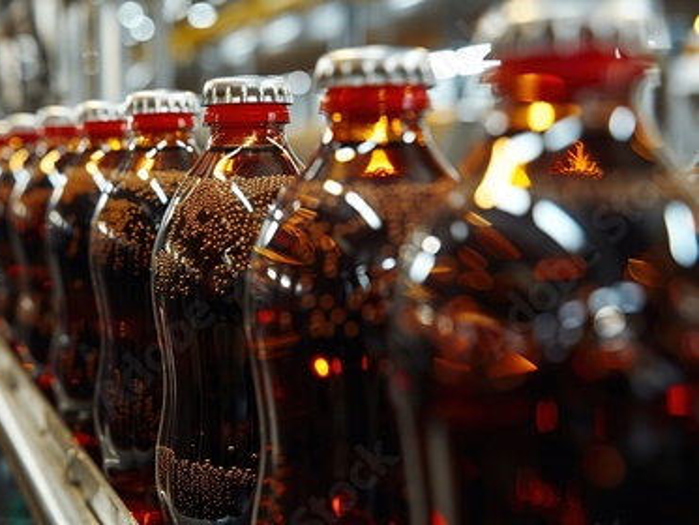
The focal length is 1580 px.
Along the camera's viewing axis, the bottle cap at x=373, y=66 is 41.7 cm out.
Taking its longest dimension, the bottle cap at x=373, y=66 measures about 3.0 cm.
